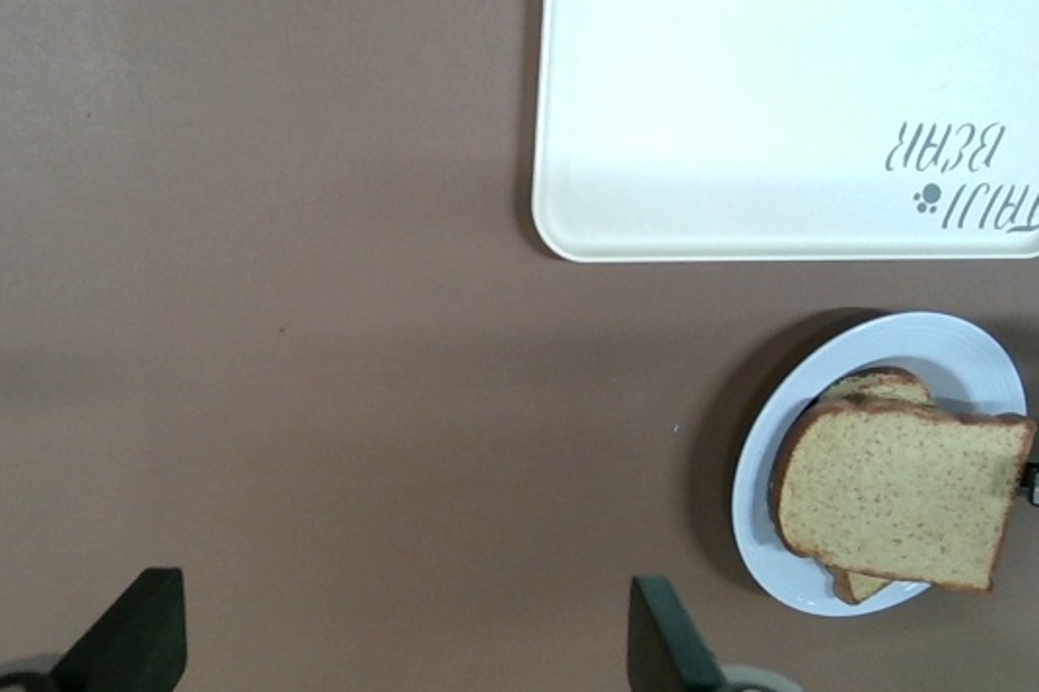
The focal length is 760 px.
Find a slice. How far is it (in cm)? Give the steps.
Position in the image: (892, 488)
Edges: (777, 469), (1010, 506)
Size in pixels = √((1010 − 777)² + (506 − 469)²) = 236 px
Physical size ≈ 14.2 cm
Distance from the camera = focal length × physical size / size in pixels = 760 × 14.2 / 236 = 45.7 cm
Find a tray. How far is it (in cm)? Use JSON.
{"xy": [806, 55], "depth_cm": 43.5}
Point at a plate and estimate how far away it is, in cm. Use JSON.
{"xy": [969, 372], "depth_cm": 48.9}
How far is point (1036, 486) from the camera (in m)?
0.47
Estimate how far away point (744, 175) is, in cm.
44.8
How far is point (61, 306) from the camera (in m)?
0.39
